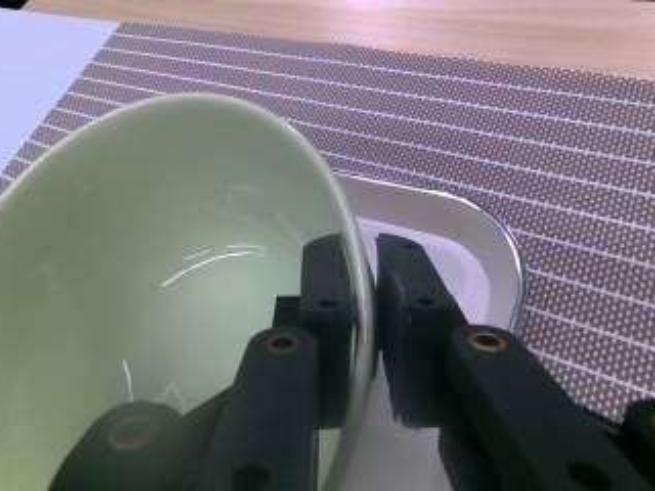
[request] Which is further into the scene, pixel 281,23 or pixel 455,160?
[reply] pixel 281,23
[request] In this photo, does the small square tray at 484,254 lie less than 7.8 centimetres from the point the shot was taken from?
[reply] no
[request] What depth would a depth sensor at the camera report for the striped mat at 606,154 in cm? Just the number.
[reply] 15.8
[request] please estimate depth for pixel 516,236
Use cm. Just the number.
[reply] 15.3
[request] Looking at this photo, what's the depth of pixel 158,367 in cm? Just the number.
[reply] 15.0
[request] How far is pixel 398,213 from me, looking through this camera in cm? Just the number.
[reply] 16.1
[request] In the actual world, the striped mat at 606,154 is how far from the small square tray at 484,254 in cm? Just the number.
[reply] 6.1
